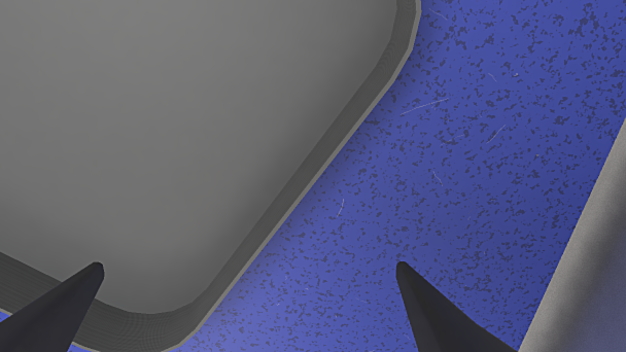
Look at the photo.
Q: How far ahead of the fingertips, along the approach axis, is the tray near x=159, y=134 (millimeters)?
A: roughly 159 millimeters
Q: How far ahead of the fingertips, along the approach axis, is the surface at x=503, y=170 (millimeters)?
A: roughly 160 millimeters
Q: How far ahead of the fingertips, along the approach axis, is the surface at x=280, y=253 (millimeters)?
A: roughly 161 millimeters
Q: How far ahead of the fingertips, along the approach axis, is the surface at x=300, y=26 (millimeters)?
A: roughly 159 millimeters
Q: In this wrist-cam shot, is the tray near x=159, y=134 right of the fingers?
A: no
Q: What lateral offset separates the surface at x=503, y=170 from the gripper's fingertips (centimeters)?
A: 15.7 centimeters right
